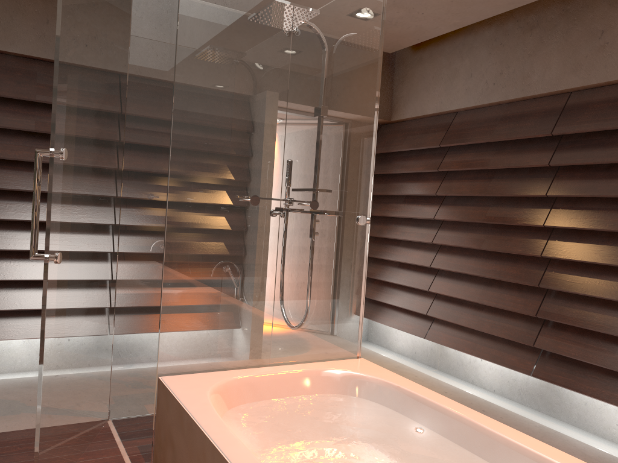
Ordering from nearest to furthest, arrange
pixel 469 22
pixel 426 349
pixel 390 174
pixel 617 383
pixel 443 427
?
pixel 443 427 < pixel 617 383 < pixel 469 22 < pixel 426 349 < pixel 390 174

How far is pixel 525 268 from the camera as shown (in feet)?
11.4

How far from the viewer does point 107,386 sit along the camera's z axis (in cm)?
265

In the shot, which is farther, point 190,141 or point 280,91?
point 280,91

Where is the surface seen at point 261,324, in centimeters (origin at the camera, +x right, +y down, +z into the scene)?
(-19, 37, 213)

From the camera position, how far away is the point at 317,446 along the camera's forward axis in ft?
5.36

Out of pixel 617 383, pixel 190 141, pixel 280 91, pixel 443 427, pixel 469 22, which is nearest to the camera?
pixel 443 427

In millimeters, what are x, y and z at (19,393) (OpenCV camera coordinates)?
(-1628, 912, 3012)

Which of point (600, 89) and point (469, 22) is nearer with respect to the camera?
point (600, 89)

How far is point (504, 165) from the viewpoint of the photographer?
361 centimetres

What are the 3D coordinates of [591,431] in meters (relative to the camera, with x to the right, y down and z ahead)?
(1.68, 1.19, 3.19)

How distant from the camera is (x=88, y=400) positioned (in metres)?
2.37

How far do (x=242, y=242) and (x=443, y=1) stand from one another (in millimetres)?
2240

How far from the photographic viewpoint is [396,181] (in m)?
4.70

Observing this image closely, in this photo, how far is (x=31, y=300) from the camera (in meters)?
3.45

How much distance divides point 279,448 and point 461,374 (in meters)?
2.83

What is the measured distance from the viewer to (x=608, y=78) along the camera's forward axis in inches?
121

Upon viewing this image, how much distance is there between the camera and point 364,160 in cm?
232

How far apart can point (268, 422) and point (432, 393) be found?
60 cm

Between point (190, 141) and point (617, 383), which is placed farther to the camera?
point (617, 383)

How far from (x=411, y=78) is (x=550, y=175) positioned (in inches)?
66.5

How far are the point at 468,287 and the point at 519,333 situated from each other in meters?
0.53

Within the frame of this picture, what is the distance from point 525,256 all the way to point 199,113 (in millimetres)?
2499
